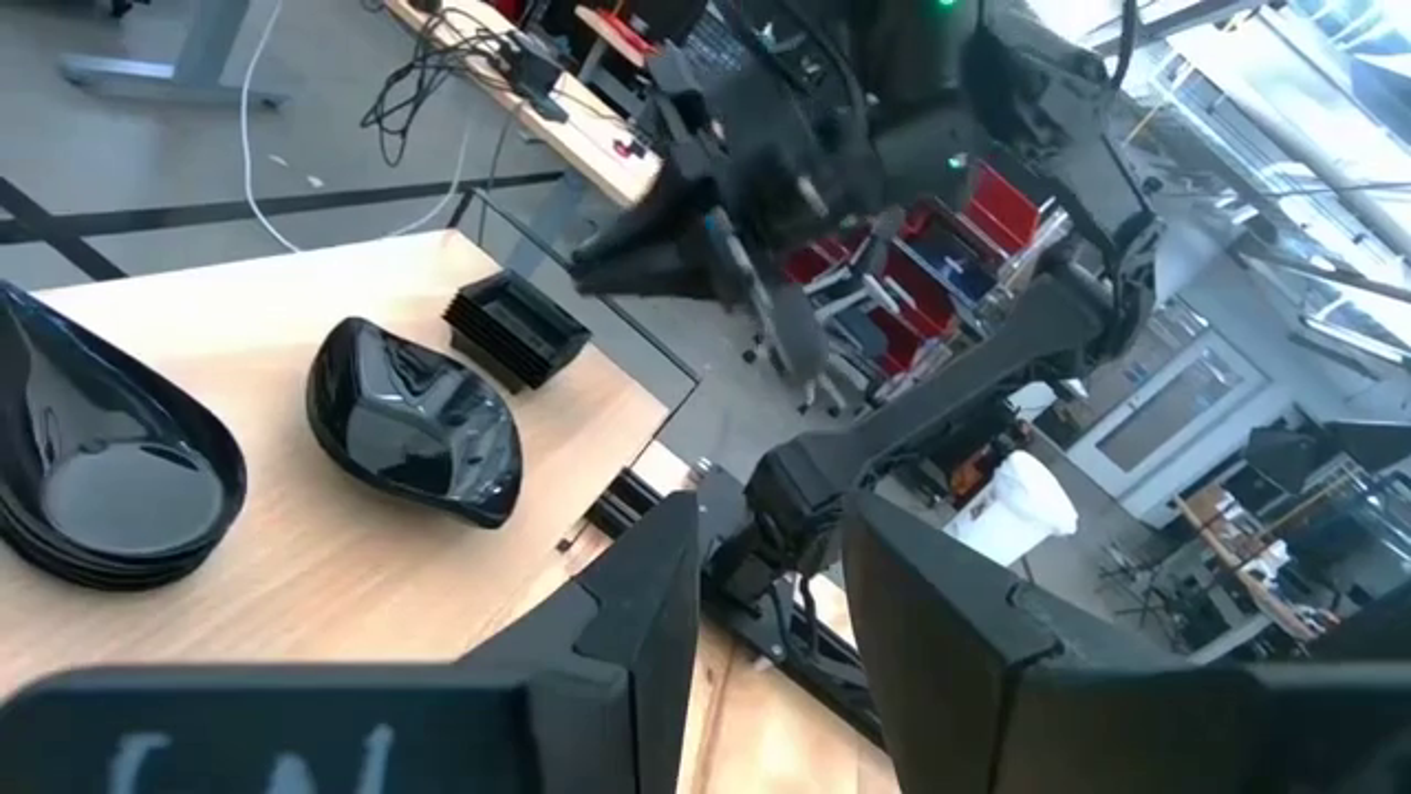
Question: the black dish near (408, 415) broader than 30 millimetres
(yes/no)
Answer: yes

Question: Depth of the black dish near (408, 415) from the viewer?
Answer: ~275 millimetres

